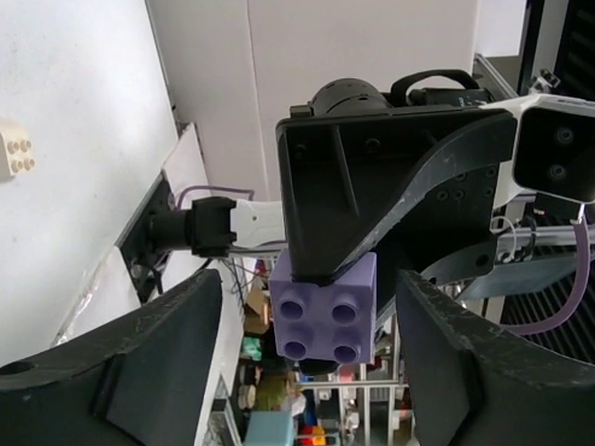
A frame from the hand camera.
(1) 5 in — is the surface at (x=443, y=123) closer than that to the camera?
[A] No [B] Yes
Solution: A
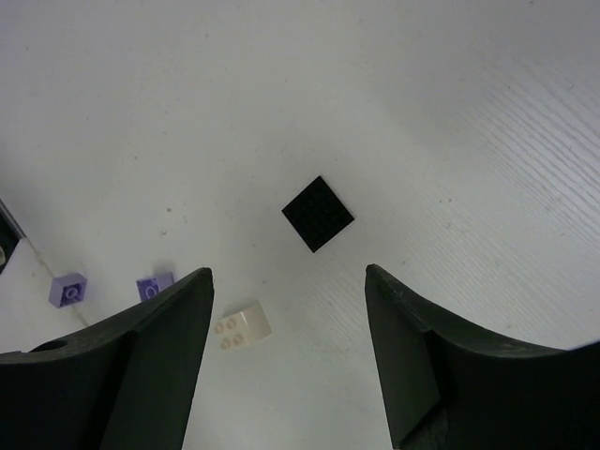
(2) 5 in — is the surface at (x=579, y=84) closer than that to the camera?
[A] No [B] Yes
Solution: A
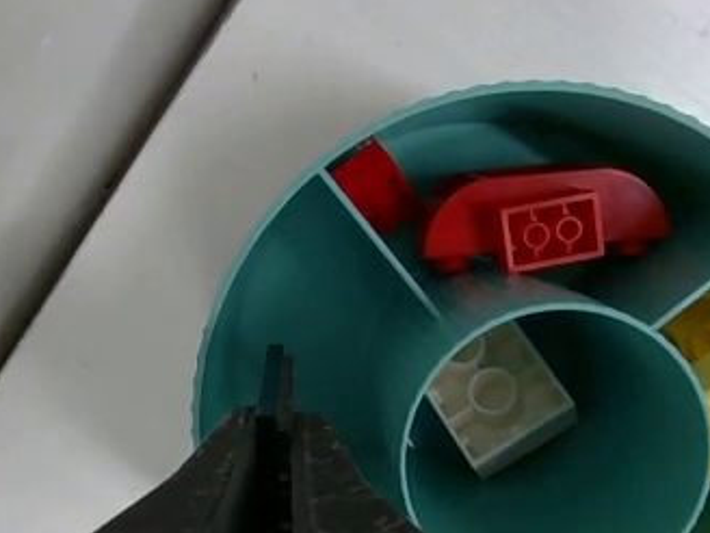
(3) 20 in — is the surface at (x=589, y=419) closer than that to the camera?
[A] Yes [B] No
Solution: A
